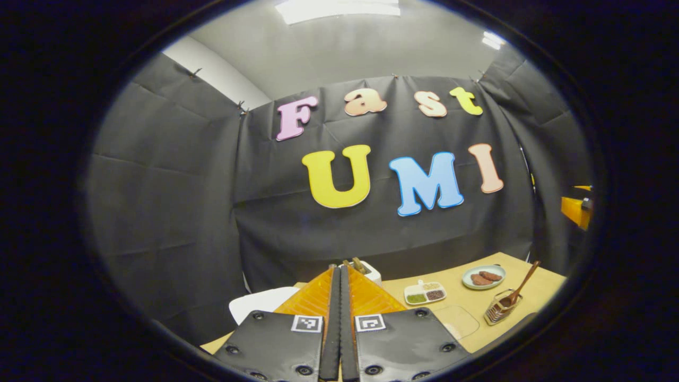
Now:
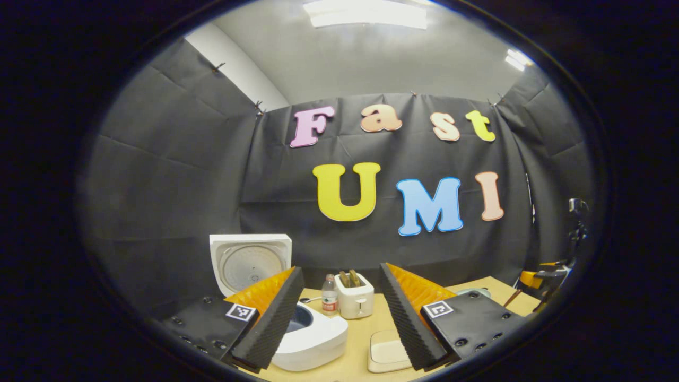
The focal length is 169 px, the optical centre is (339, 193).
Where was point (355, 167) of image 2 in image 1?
[345, 152]
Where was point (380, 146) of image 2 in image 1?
[367, 128]
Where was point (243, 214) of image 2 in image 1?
[238, 214]
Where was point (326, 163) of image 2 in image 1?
[314, 151]
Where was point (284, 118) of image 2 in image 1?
[268, 113]
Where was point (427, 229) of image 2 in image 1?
[427, 207]
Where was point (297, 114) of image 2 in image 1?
[280, 108]
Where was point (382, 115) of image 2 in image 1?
[366, 98]
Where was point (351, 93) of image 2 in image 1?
[333, 81]
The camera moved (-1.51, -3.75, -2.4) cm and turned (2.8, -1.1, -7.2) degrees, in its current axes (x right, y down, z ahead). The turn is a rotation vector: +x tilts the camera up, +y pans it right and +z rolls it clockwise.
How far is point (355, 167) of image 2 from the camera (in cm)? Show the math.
Match in image 1: (345, 152)
Lens distortion: small
Corrected for the turn = (345, 152) rotated by (-2.8, 1.1, 7.2) degrees = (353, 162)
Disparity in y = 162 − 167 = -5 px, too small to triangulate
Estimated depth ≈ 89.2 cm
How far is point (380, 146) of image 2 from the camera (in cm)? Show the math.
Match in image 1: (367, 128)
Lens distortion: too large to triangulate
Estimated depth ≈ 91.0 cm
